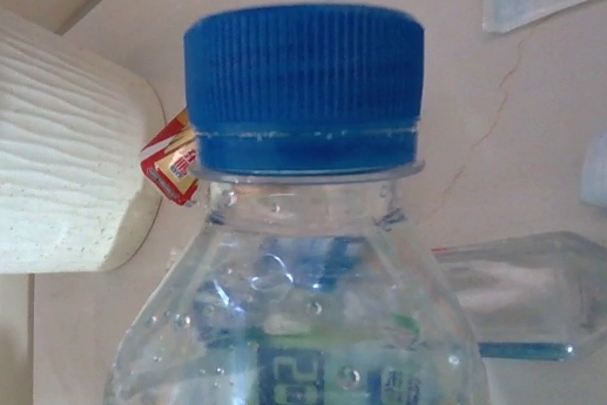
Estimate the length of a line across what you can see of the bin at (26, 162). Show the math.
Actual size ≈ 21.1 cm
Opposite edges: (42, 27), (42, 272)
Size in the image = 272 − 27 = 245 px
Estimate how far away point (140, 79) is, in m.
0.460
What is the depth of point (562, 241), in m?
0.189
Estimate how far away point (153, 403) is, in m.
0.066
